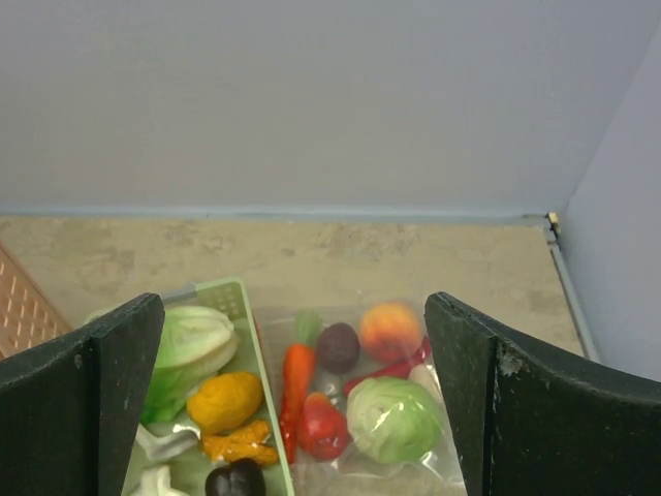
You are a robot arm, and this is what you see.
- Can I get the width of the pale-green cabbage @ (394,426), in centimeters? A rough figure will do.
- approx. 9 cm
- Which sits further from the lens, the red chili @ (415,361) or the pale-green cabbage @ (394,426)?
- the red chili
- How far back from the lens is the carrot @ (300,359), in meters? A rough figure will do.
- approx. 0.55 m
